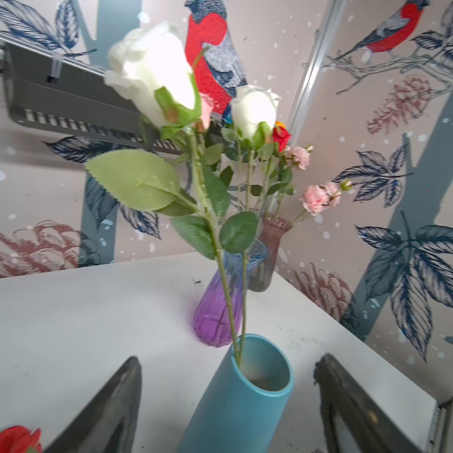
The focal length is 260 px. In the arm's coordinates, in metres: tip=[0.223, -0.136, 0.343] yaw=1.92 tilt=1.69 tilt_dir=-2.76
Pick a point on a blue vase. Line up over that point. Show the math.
Blue vase: pixel (236, 417)
Where the gripper would land: below the image
Offset right in the image ≈ 0.058 m
Offset up in the image ≈ 0.101 m
Image right, in the arm's axes = (cos(yaw), sin(yaw)) = (cos(1.92), sin(1.92)) = (-0.342, 0.940)
Image up, in the arm's axes = (-sin(yaw), cos(yaw)) = (-0.940, -0.342)
Move = offset right × image right + offset up × image up = 0.058 × (-0.342, 0.940) + 0.101 × (-0.940, -0.342) = (-0.115, 0.020) m
Target = tip + move = (0.223, -0.136) + (-0.115, 0.020) = (0.108, -0.116) m
Distance to move = √((-0.115)² + 0.020²) = 0.117 m
Lined up already (within 0.02 m)? 0.117 ≥ 0.02, so no
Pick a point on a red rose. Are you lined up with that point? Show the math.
Red rose: pixel (12, 438)
Where the gripper would land: below the image
Offset right in the image ≈ -0.171 m
Offset up in the image ≈ 0.133 m
Image right, in the arm's axes = (cos(yaw), sin(yaw)) = (cos(1.92), sin(1.92)) = (-0.342, 0.940)
Image up, in the arm's axes = (-sin(yaw), cos(yaw)) = (-0.940, -0.342)
Move = offset right × image right + offset up × image up = -0.171 × (-0.342, 0.940) + 0.133 × (-0.940, -0.342) = (-0.067, -0.206) m
Target = tip + move = (0.223, -0.136) + (-0.067, -0.206) = (0.156, -0.342) m
Distance to move = √((-0.067)² + (-0.206)²) = 0.217 m
Lined up (within 0.02 m)? 0.217 ≥ 0.02, so no
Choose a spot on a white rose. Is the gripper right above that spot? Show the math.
White rose: pixel (148, 63)
Where the gripper would land: below the image
Offset right in the image ≈ -0.074 m
Offset up in the image ≈ 0.096 m
Image right, in the arm's axes = (cos(yaw), sin(yaw)) = (cos(1.92), sin(1.92)) = (-0.342, 0.940)
Image up, in the arm's axes = (-sin(yaw), cos(yaw)) = (-0.940, -0.342)
Move = offset right × image right + offset up × image up = -0.074 × (-0.342, 0.940) + 0.096 × (-0.940, -0.342) = (-0.065, -0.102) m
Target = tip + move = (0.223, -0.136) + (-0.065, -0.102) = (0.158, -0.238) m
Distance to move = √((-0.065)² + (-0.102)²) = 0.121 m
Lined up (within 0.02 m)? 0.121 ≥ 0.02, so no
